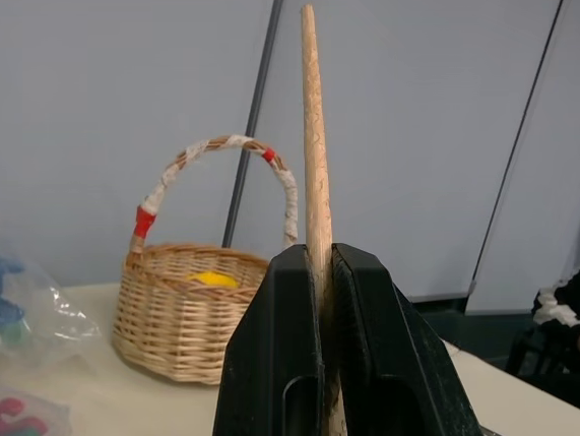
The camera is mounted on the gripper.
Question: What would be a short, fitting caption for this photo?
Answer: Robot gripper at work near a table

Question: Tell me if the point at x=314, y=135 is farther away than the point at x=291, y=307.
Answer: Yes.

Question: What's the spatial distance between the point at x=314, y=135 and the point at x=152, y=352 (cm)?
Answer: 34cm.

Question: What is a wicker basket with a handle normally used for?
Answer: Carrying or storing items

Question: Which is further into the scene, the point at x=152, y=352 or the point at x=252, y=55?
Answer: The point at x=252, y=55.

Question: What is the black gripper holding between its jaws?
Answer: A thin, tapered wooden stick

